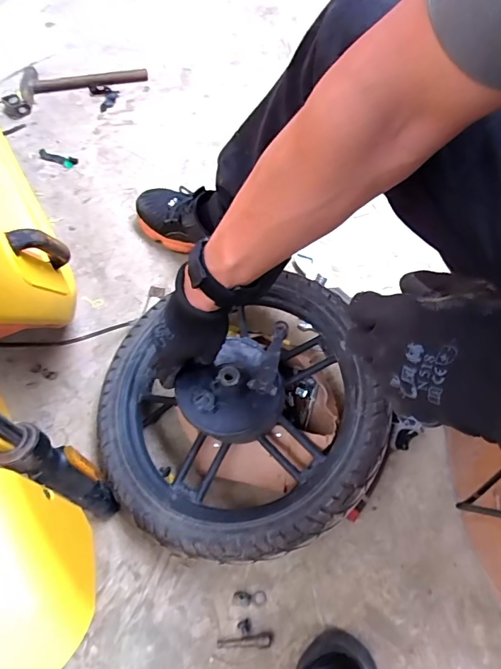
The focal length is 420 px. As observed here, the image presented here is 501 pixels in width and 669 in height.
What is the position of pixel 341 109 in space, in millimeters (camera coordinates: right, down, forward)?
(56, -136, 250)

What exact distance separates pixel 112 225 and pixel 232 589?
63.6 centimetres

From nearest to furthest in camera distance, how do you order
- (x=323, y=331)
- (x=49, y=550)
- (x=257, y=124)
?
(x=49, y=550)
(x=257, y=124)
(x=323, y=331)

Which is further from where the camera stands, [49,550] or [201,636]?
[201,636]

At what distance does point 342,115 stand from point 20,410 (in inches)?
25.19

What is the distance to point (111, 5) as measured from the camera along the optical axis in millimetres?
1213

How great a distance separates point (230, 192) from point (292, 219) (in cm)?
28.3

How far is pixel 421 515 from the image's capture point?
0.547 metres

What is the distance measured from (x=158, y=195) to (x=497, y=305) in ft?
2.127

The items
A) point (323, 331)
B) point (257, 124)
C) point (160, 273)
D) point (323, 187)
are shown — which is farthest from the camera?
point (160, 273)

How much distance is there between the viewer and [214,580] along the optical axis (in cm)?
54.1

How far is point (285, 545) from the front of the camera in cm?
46.3

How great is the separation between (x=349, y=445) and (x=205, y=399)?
176 mm

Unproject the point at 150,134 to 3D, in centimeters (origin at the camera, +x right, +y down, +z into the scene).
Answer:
(-21.0, -43.0, 92.2)

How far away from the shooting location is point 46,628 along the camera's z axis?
0.364m

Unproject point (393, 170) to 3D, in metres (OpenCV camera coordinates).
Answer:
(0.098, -0.112, 0.281)

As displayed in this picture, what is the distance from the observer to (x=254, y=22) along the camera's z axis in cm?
110.9

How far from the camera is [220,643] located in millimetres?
510

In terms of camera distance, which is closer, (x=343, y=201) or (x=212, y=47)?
(x=343, y=201)

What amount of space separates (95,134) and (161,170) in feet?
0.623

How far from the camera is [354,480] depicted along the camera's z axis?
47.0 centimetres

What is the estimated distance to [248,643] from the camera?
0.505 m

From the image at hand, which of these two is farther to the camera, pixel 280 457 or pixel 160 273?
pixel 160 273
